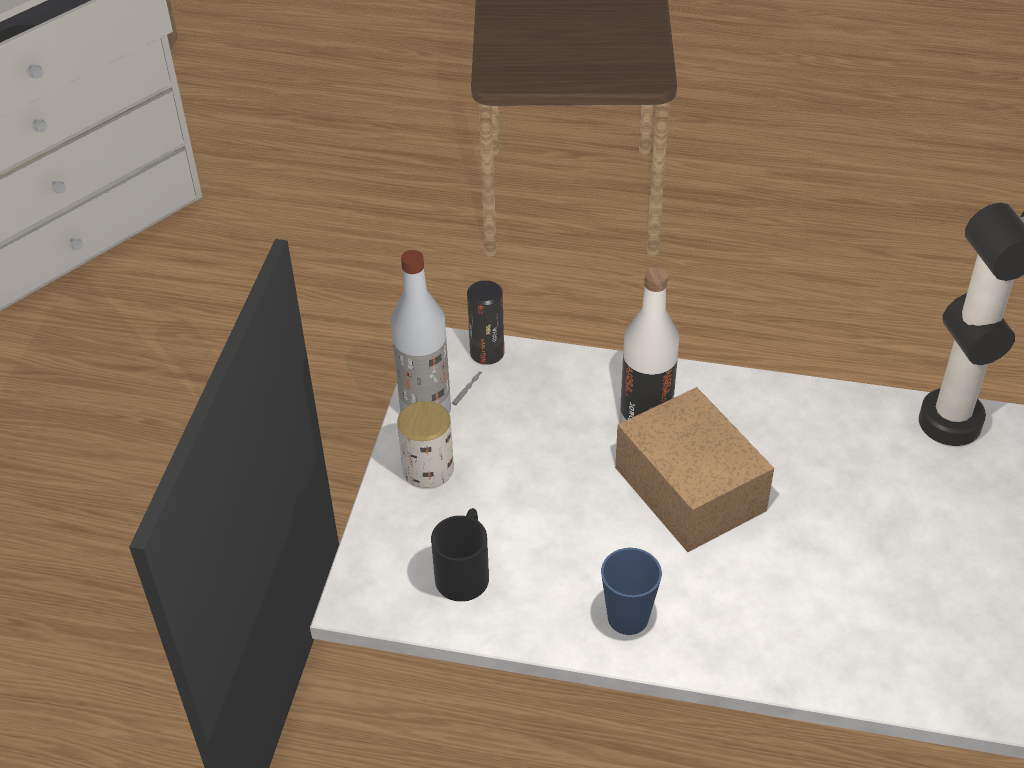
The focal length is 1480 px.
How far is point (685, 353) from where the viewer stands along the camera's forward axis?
3.235m

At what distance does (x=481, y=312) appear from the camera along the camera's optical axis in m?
2.174

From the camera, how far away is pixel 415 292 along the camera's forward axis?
2007 millimetres

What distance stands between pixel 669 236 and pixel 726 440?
154.0 centimetres

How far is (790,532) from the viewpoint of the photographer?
2031 millimetres

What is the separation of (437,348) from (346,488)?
98.4 centimetres

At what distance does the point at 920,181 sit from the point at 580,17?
3.146ft

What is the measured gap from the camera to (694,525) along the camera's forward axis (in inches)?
77.62

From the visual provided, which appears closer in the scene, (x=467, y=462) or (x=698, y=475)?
(x=698, y=475)

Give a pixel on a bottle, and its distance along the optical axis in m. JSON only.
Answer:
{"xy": [649, 351], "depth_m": 2.005}

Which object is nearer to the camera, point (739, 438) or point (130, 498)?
point (739, 438)

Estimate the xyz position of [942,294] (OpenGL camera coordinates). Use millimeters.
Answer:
(976, 203, -3348)

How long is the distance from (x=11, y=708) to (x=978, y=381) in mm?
1762

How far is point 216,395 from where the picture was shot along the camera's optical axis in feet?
6.728

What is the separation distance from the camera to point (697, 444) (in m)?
2.018

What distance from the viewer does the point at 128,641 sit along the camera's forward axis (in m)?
2.748

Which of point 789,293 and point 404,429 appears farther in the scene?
point 789,293

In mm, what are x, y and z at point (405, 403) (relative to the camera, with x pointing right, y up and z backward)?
(-155, -28, -2152)
